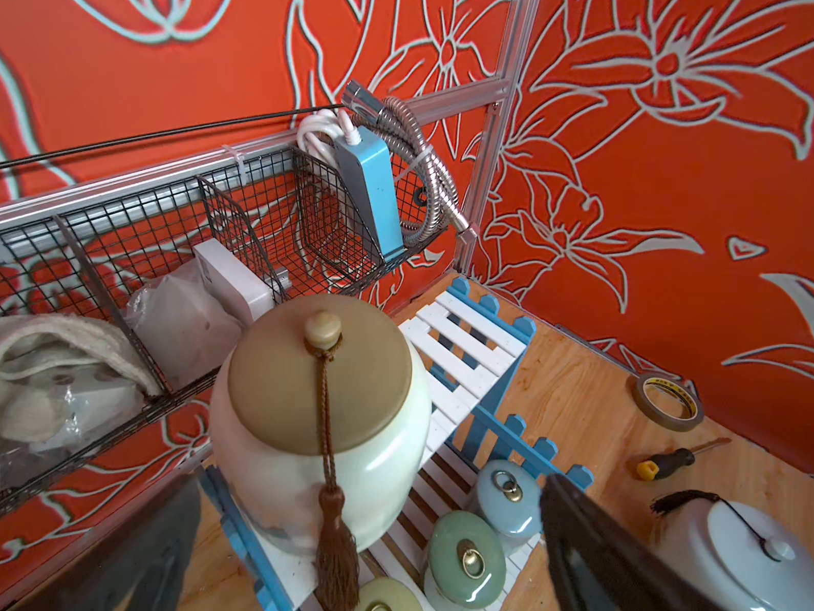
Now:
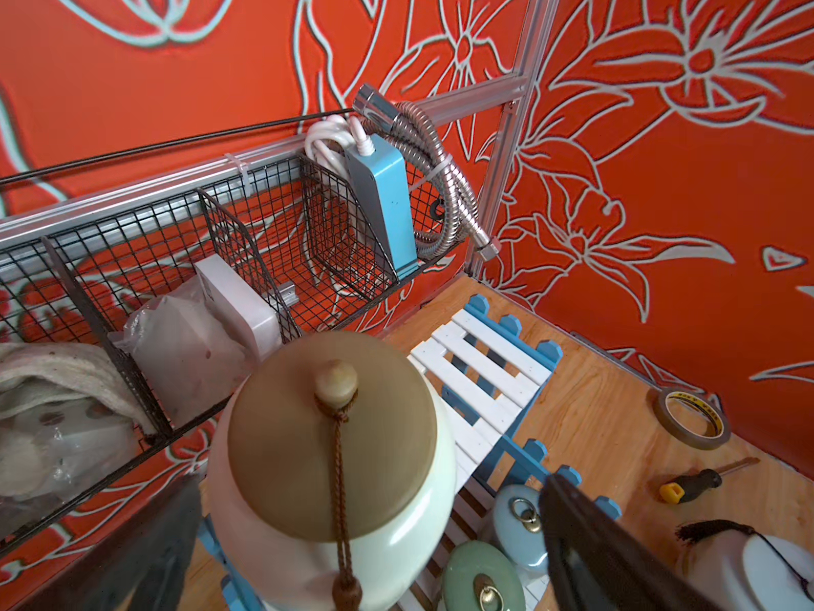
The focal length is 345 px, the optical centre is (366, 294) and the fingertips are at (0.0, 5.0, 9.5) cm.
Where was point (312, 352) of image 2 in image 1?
[302, 306]
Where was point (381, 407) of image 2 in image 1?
[363, 351]
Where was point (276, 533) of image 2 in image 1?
[269, 450]
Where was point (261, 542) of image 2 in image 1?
[257, 459]
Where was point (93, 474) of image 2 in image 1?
[102, 428]
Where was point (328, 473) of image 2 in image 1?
[316, 401]
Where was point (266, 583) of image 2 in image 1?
[261, 496]
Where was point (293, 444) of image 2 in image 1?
[285, 378]
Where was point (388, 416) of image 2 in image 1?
[369, 359]
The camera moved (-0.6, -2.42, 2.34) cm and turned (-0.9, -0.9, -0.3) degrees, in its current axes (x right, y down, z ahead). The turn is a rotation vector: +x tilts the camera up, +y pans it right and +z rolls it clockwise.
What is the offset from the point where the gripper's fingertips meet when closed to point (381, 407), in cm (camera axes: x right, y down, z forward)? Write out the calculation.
Same point in image 1: (363, 351)
Lens distortion: small
Corrected for the turn = (363, 351) rotated by (0.9, 0.9, 0.3) degrees = (368, 345)
Disparity in y = 345 - 407 = -62 px
Pixels from centre = 345 - 294 = 51 px
Depth = (focal length × move down - pixels from centre × move ahead) / disparity = (345 × (-2.42) - 51 × 2.34) / (-62) = (-834.9 - 119.34) / (-62) = -954.24 / (-62) = 15.4 cm
Right of the camera ≈ 0.7 cm
Down from the camera ≈ 4.7 cm
From the fingertips = (right, down, depth) - fingertips = (0.7, 4.7, 15.4) - (0.0, 5.0, 9.5) = (0.7, -0.3, 5.9) cm
Between the fingers? no
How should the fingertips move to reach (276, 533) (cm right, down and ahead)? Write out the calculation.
Same point in image 1: (269, 450)
Lens distortion: small
Corrected for the turn = (269, 450) rotated by (0.9, 0.9, 0.3) degrees = (275, 442)
Disparity in y = 442 - 533 = -91 px
Pixels from centre = 442 - 294 = 148 px
Depth = (focal length × move down - pixels from centre × move ahead) / disparity = (345 × (-2.42) - 148 × 2.34) / (-91) = (-834.9 - 346.32) / (-91) = -1181.22 / (-91) = 13.0 cm
Right of the camera ≈ -3.4 cm
Down from the camera ≈ 8.5 cm
From the fingertips = (right, down, depth) - fingertips = (-3.4, 8.5, 13.0) - (0.0, 5.0, 9.5) = (-3.4, 3.5, 3.5) cm
Between the fingers? no
